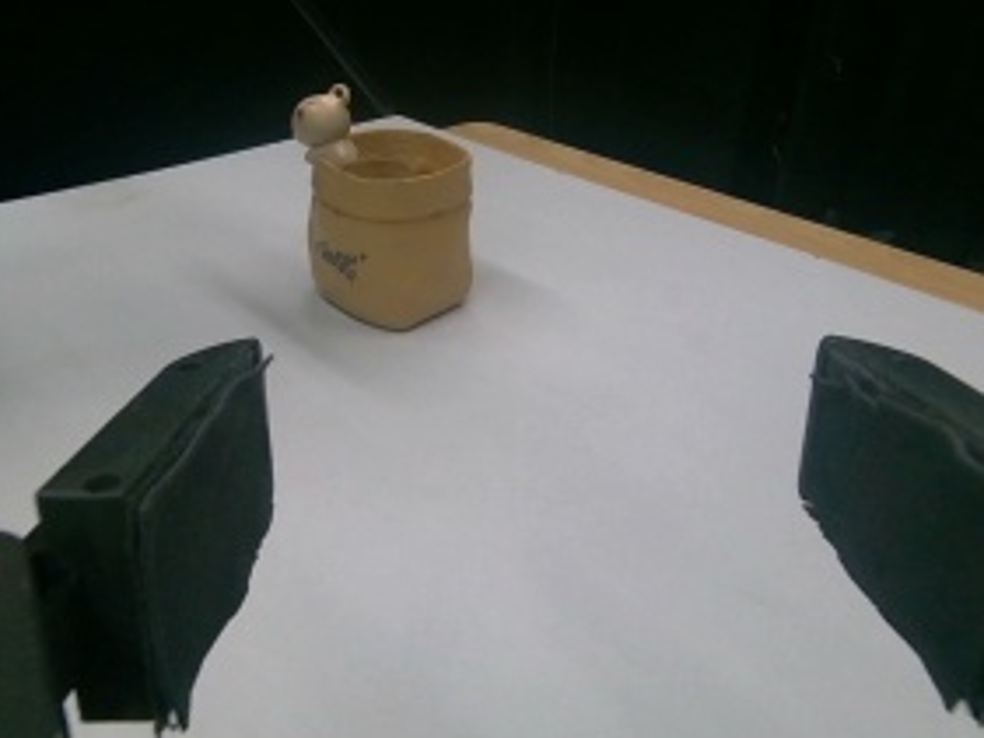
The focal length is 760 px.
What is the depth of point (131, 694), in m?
0.07
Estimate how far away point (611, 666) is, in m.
0.21
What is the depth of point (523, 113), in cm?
156.6
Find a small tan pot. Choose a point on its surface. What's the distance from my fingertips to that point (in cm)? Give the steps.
Where the fingertips would meet: at (528, 380), depth ≈ 11.2 cm
Small tan pot: at (390, 208), depth ≈ 33.6 cm
Ahead = object depth − fingertip depth = 33.6 − 11.2 = 22.4 cm
Right of the fingertips ≈ -4.3 cm
Down from the fingertips ≈ -6.3 cm
Distance = √(ahead² + right² + down²) = √(22.4² + (-4.3)² + (-6.3)²) = 23.7 cm
